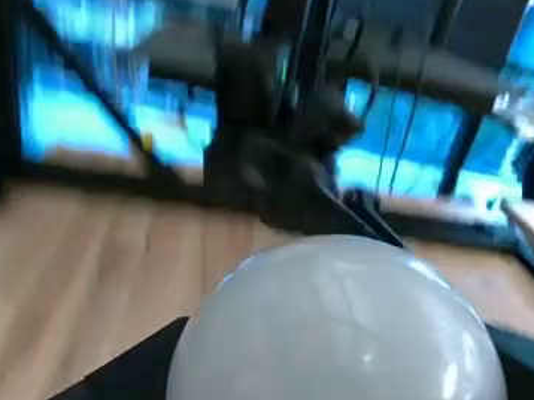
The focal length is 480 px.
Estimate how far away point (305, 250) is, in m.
0.083
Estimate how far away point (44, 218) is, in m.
0.559
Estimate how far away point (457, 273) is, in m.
0.655
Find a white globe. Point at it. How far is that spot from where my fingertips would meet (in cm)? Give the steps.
Where the fingertips would meet: pixel (327, 335), depth ≈ 10.9 cm
White globe: pixel (339, 375), depth ≈ 7.0 cm
Ahead = object depth − fingertip depth = 7.0 − 10.9 = -3.9 cm
Right of the fingertips ≈ -0.2 cm
Down from the fingertips ≈ -0.1 cm
Distance = √(ahead² + right² + down²) = √((-3.9)² + (-0.2)² + (-0.1)²) = 3.9 cm
